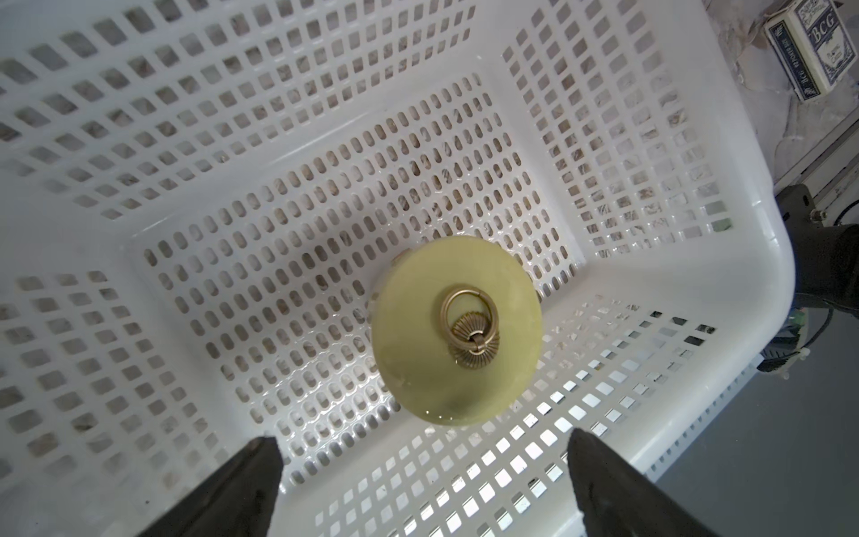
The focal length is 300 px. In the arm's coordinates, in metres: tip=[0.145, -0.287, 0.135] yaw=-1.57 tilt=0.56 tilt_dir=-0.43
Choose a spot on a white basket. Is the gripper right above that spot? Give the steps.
White basket: pixel (237, 148)
Where the gripper would land: (406, 412)
Error right in the image ~ -0.084 m
Error up in the image ~ 0.121 m
Image right, in the arm's axes = (cos(yaw), sin(yaw)) = (cos(-1.57), sin(-1.57)) = (0.001, -1.000)
Image up, in the arm's axes = (-sin(yaw), cos(yaw)) = (1.000, 0.001)
Move = error right * image right + error up * image up = -0.084 * (0.001, -1.000) + 0.121 * (1.000, 0.001) = (0.121, 0.084) m
New position = tip + move = (0.145, -0.287) + (0.121, 0.084) = (0.266, -0.203) m
Distance to move = sqrt(0.121**2 + 0.084**2) = 0.147 m
Lined up (within 0.02 m)? 0.147 >= 0.02, so no
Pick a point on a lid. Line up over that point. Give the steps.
Lid: pixel (454, 373)
Where the gripper would land: (406, 412)
Error right in the image ~ 0.019 m
Error up in the image ~ 0.015 m
Image right, in the arm's axes = (cos(yaw), sin(yaw)) = (cos(-1.57), sin(-1.57)) = (0.001, -1.000)
Image up, in the arm's axes = (-sin(yaw), cos(yaw)) = (1.000, 0.001)
Move = error right * image right + error up * image up = 0.019 * (0.001, -1.000) + 0.015 * (1.000, 0.001) = (0.015, -0.019) m
New position = tip + move = (0.145, -0.287) + (0.015, -0.019) = (0.160, -0.306) m
Distance to move = sqrt(0.015**2 + (-0.019)**2) = 0.024 m
Lined up to begin with (within 0.02 m)? 0.024 >= 0.02, so no
